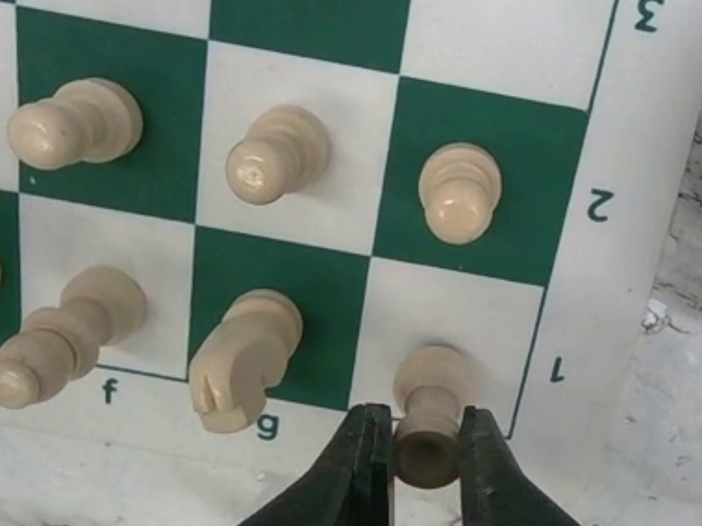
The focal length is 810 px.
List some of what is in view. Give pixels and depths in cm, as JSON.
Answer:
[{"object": "knight", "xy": [236, 360], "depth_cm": 14.7}]

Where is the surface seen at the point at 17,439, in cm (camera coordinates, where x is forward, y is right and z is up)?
(20.0, -7.8, -4.2)

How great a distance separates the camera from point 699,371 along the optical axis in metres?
0.17

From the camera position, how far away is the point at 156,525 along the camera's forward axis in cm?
20.2

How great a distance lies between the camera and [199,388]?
144 mm

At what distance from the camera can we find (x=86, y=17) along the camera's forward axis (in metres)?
0.16

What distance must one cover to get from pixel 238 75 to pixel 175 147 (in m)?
0.02

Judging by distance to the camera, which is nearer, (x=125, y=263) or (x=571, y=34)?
(x=571, y=34)

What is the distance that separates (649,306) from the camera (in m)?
0.16

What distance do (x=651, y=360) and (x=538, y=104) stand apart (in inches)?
2.39

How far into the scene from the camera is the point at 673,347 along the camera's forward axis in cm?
16.6

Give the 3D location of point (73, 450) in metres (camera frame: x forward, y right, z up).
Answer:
(0.198, -0.065, -0.045)

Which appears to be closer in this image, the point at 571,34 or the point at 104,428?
the point at 571,34

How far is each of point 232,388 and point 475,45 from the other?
77 millimetres

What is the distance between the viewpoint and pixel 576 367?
6.68 inches

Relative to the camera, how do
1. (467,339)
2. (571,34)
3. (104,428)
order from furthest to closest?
(104,428)
(467,339)
(571,34)

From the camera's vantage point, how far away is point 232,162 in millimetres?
141

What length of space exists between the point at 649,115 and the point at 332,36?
6.2 centimetres
